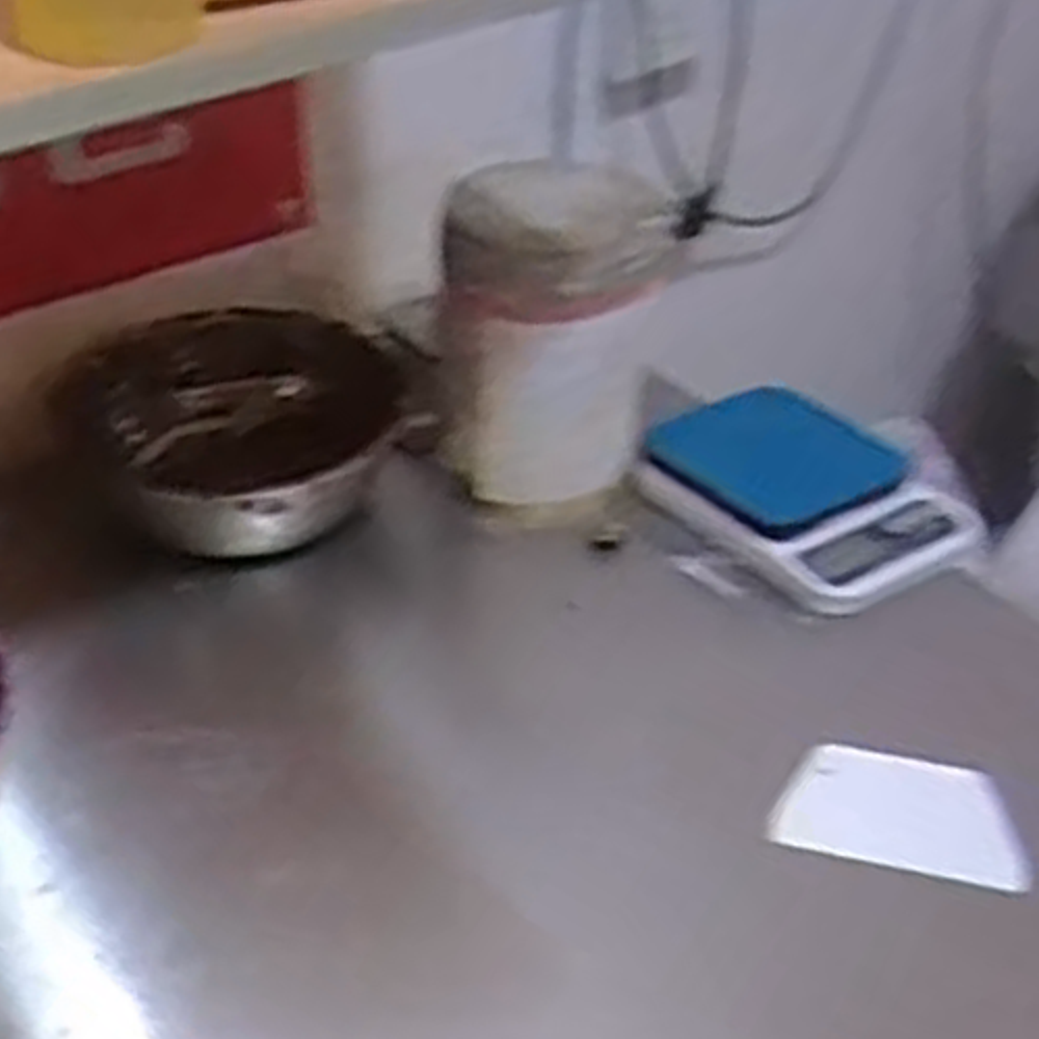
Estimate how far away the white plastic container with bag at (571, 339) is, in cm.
90.7
